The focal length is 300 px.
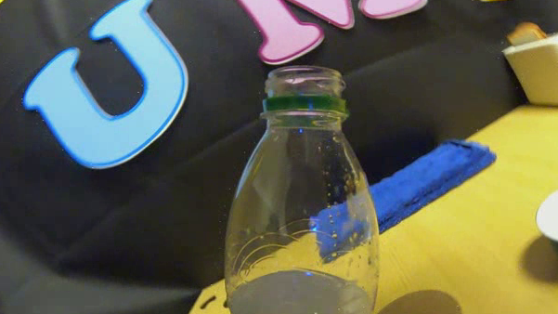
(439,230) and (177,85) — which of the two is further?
(177,85)

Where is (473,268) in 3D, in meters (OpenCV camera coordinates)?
(0.209, 0.125, 0.247)

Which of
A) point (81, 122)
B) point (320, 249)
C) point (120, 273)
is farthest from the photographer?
point (120, 273)

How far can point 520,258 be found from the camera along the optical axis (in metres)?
0.21

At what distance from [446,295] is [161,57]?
1.808ft

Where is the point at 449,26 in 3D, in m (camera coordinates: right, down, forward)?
(0.321, -0.313, 0.464)

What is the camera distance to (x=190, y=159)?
1.624 feet

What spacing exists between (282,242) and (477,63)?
24.50 inches

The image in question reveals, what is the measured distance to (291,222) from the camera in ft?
0.29

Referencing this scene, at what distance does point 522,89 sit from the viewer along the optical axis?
512mm

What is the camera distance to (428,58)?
0.48 metres

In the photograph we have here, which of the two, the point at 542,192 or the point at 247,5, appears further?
the point at 247,5

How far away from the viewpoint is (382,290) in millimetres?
303

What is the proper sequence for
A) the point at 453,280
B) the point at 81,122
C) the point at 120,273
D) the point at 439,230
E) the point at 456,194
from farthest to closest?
the point at 120,273 → the point at 81,122 → the point at 456,194 → the point at 439,230 → the point at 453,280

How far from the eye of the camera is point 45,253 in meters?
0.51

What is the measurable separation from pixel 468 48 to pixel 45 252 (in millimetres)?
1056

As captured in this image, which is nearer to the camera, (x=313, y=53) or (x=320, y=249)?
(x=320, y=249)

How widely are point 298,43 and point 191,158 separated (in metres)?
0.28

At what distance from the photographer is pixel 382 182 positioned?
0.54 m

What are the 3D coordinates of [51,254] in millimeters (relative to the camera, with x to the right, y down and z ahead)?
(-544, 221, 515)

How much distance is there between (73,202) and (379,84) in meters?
0.63

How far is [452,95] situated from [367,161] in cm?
23.4

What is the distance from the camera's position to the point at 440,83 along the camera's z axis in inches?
19.45
